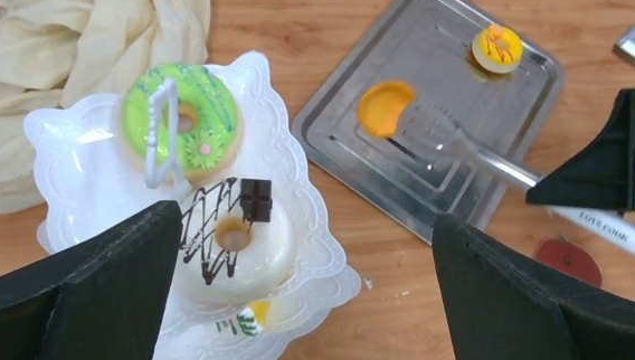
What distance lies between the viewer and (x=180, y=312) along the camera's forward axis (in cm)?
25.2

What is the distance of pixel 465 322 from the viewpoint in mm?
119

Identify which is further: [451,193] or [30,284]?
[451,193]

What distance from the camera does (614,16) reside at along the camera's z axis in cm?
74.6

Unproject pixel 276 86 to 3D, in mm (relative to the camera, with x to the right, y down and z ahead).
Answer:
(-52, -118, 603)

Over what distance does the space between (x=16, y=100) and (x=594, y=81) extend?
749 millimetres

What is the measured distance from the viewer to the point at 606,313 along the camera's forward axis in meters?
0.075

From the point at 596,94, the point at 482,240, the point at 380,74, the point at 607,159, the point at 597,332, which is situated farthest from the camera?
the point at 596,94

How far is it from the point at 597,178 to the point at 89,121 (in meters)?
0.391

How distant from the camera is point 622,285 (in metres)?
0.587

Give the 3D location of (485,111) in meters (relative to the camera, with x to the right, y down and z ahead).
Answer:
(0.223, -0.092, 0.641)

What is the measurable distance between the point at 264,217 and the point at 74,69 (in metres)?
0.346

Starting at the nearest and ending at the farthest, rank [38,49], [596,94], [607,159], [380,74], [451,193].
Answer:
[607,159] < [38,49] < [451,193] < [380,74] < [596,94]

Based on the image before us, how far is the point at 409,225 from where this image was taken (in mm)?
562

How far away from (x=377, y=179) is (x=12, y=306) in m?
0.525

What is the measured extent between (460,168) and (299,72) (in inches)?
9.32

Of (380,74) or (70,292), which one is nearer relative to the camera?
(70,292)

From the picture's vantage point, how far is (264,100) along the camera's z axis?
30.0 centimetres

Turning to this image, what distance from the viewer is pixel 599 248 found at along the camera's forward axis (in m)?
0.600

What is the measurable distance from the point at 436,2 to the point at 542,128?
0.760 ft

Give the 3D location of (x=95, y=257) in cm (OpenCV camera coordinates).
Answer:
(-4.5, 1.6, 9.8)

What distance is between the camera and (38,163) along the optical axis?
0.858ft

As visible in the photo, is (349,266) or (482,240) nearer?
(482,240)
